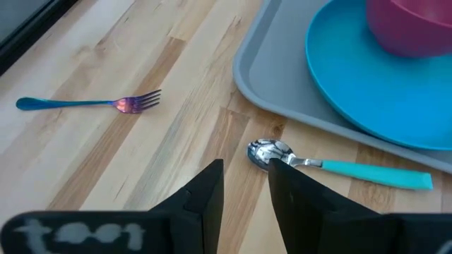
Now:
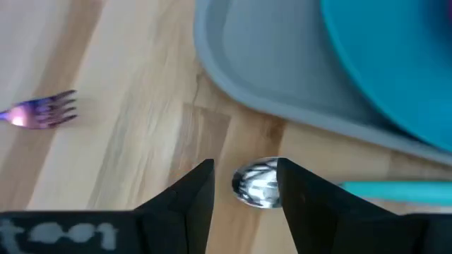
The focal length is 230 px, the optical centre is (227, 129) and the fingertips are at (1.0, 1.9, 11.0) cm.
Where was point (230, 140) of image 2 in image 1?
[248, 131]
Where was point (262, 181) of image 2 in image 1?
[267, 148]
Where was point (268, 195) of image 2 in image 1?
[269, 157]
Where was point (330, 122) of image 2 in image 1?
[312, 119]
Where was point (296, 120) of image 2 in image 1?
[292, 117]
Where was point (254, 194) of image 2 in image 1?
[261, 154]
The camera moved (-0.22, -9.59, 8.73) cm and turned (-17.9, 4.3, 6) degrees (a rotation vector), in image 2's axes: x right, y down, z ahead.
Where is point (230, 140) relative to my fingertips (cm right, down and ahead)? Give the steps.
Same point in image 1: (248, 131)
Lens distortion: small
Without the rotation = (248, 131) rotated by (17.9, -4.3, -6) degrees = (227, 56)
Parallax in y = 56 - 140 = -84 px
Pixels from centre = 56 - 129 = -73 px
Depth = (focal length · move down - pixels from centre · move ahead) / parallax = (230 · (-9.59) - (-73) · 8.73) / (-84) = (-2205.7 - (-637.29)) / (-84) = -1568.41 / (-84) = 18.7 cm
Right of the camera = (x - centre x) · depth / focal length = (230 - 227) · 18.7 / 230 = 0.2 cm
Down from the camera = (y - centre y) · depth / focal length = (140 - 129) · 18.7 / 230 = 0.9 cm
From the fingertips = (right, down, depth) - fingertips = (0.2, 0.9, 18.7) - (1.0, 1.9, 11.0) = (-0.8, -1.0, 7.7) cm
Between the fingers? no
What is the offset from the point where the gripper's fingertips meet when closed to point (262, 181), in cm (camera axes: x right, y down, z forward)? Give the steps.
Same point in image 1: (267, 148)
Lens distortion: small
Without the rotation = (267, 148) rotated by (17.9, -4.3, -6) degrees = (248, 72)
Parallax in y = 72 - 181 = -109 px
Pixels from centre = 72 - 129 = -57 px
Depth = (focal length · move down - pixels from centre · move ahead) / parallax = (230 · (-9.59) - (-57) · 8.73) / (-109) = (-2205.7 - (-497.61)) / (-109) = -1708.09 / (-109) = 15.7 cm
Right of the camera = (x - centre x) · depth / focal length = (262 - 227) · 15.7 / 230 = 2.4 cm
Down from the camera = (y - centre y) · depth / focal length = (181 - 129) · 15.7 / 230 = 3.5 cm
From the fingertips = (right, down, depth) - fingertips = (2.4, 3.5, 15.7) - (1.0, 1.9, 11.0) = (1.4, 1.6, 4.7) cm
Between the fingers? no
